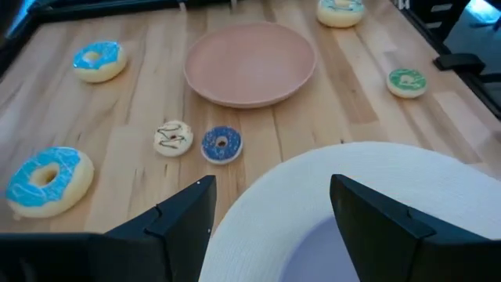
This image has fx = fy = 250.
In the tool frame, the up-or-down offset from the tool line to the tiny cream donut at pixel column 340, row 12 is 0.118 m up.
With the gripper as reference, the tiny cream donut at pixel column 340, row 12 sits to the right.
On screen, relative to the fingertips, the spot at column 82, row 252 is lower.
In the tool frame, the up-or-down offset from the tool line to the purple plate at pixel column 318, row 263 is 0.116 m down.
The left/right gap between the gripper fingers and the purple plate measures 0.047 m right.
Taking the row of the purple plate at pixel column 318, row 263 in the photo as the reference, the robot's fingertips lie above it.
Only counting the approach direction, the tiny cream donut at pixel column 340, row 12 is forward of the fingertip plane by 0.380 m.
